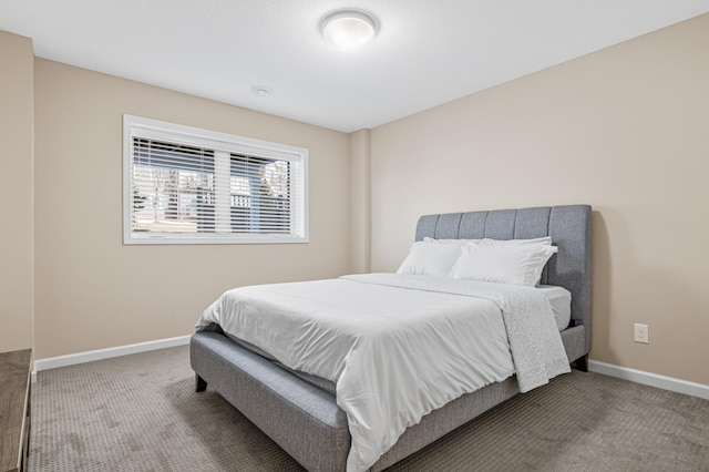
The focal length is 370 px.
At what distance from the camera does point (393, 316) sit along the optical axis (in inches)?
64.3

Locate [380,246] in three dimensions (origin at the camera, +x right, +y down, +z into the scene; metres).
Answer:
(0.33, 0.13, 4.58)

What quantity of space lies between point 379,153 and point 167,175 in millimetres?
2413

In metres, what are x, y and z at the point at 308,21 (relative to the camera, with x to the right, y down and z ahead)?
(-0.30, -1.38, 2.37)

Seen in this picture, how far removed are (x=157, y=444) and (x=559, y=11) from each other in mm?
3313

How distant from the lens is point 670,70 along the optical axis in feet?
7.95

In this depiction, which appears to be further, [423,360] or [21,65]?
[21,65]

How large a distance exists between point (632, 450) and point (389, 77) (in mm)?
2968

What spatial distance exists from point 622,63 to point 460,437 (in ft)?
9.05

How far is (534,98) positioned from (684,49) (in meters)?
0.96

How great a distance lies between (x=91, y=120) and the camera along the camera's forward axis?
3.05 m

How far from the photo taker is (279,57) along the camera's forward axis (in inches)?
111

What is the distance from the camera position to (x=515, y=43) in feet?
8.64

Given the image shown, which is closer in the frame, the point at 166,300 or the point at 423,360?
the point at 423,360

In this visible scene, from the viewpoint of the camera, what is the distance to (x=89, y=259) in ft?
9.96

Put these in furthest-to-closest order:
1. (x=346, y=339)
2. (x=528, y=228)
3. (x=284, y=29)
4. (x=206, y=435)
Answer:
(x=528, y=228) → (x=284, y=29) → (x=206, y=435) → (x=346, y=339)

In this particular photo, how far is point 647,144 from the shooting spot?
250 cm

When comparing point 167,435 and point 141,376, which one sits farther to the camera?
point 141,376

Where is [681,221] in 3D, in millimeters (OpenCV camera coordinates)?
(2114, -97, 2365)

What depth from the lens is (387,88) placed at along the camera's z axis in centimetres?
341

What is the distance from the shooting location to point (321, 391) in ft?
5.08

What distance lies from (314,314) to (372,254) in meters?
3.00

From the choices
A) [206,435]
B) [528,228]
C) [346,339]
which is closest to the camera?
[346,339]
